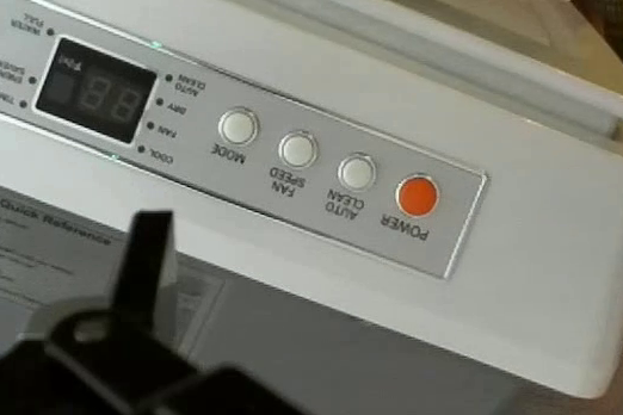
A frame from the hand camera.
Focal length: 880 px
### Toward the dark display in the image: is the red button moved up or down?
up

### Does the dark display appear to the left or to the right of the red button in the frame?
left

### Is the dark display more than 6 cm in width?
no

